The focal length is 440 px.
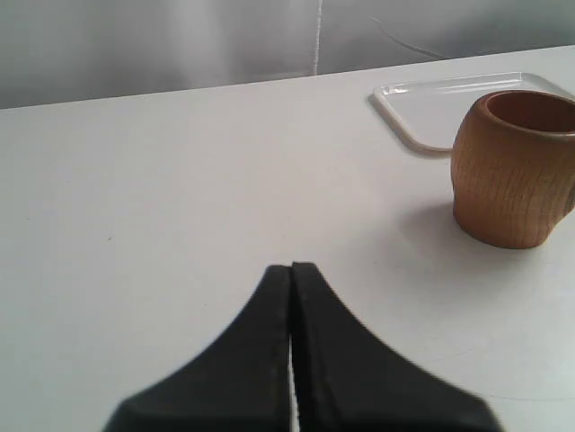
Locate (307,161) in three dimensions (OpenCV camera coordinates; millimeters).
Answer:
(24, -38, 486)

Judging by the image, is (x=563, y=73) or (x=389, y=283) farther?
(x=563, y=73)

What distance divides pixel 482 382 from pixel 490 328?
41mm

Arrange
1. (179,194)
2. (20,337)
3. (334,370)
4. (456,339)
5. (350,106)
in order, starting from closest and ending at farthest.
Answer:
(334,370) → (456,339) → (20,337) → (179,194) → (350,106)

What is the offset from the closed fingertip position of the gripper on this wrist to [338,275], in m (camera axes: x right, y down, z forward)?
(0.041, 0.033, 0.240)

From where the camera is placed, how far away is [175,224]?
16.94 inches

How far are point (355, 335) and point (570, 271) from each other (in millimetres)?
330

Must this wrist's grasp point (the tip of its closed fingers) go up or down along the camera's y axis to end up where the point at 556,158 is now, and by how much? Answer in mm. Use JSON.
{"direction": "up", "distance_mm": 55}

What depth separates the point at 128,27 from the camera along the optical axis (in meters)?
0.619

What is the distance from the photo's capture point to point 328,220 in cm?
40.9

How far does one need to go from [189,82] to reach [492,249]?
502mm

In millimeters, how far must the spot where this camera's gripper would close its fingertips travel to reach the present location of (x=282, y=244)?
275

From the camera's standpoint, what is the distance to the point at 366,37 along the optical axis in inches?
27.33

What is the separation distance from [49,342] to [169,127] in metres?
0.296

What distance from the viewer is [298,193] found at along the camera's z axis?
0.446m

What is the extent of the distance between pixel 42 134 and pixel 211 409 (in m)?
0.614

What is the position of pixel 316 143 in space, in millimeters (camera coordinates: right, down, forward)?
(36, -61, 514)

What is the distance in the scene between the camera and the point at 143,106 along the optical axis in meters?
0.618

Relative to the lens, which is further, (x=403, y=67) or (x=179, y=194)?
(x=403, y=67)

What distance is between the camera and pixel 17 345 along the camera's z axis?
0.366 m

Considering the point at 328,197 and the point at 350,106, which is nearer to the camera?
the point at 328,197

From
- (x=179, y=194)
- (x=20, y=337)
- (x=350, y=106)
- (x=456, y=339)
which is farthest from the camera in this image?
(x=350, y=106)

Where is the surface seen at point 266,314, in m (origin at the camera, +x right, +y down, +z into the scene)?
(-0.004, 0.023, 0.088)

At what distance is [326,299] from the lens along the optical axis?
3.78 inches

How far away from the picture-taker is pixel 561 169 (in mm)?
287

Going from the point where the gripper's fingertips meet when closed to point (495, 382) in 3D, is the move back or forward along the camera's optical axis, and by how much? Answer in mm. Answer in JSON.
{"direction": "forward", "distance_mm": 164}

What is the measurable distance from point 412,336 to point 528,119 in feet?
0.638
